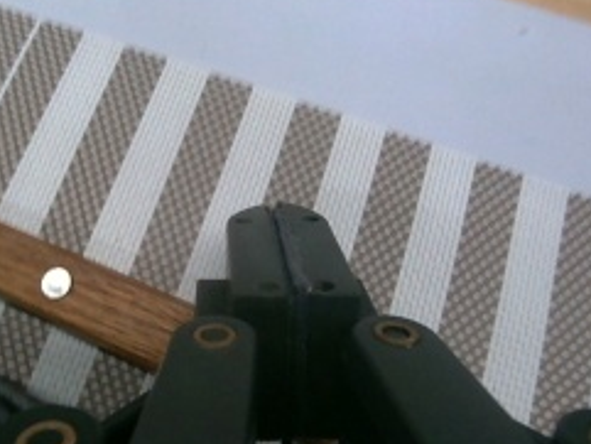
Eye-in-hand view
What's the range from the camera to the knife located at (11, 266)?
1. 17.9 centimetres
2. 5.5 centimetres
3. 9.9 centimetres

3

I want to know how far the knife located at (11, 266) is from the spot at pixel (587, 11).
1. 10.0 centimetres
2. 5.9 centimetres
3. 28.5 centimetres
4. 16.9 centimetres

4

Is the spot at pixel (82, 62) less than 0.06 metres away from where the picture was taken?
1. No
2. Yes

1

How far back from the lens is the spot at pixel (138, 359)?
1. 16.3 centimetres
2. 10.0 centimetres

2

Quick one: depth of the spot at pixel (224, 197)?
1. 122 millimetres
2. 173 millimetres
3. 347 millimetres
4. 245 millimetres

1

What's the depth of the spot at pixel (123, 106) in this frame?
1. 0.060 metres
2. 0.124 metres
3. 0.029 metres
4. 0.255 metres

2

